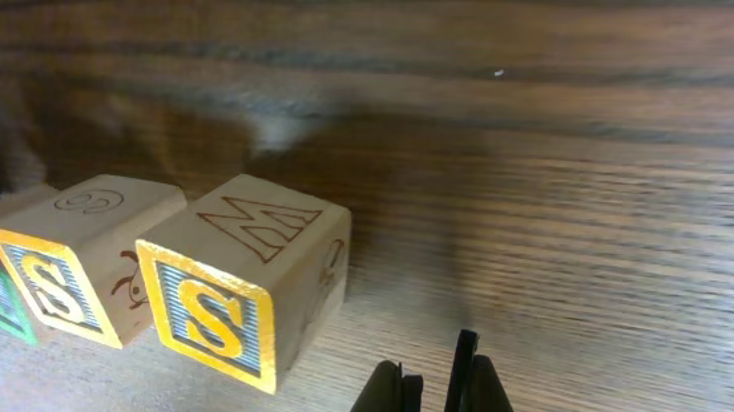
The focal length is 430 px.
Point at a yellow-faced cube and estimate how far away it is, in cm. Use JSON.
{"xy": [242, 257], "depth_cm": 7.7}
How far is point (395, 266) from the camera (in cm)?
9.9
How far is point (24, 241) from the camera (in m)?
0.09
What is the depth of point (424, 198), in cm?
8.7
